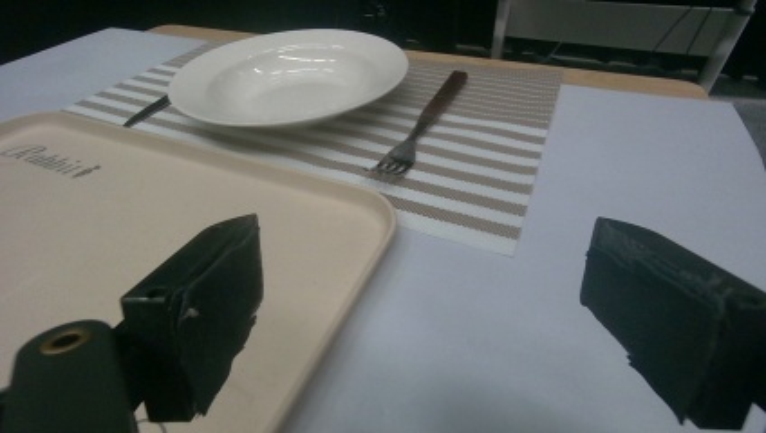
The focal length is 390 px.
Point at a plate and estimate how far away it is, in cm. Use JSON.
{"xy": [282, 78], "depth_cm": 40.4}
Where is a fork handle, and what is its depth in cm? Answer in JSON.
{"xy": [443, 98], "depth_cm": 35.5}
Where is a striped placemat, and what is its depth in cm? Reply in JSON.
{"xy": [461, 195], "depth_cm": 26.5}
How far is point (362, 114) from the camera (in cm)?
35.5
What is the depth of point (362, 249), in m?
0.229
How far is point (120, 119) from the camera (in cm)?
37.0
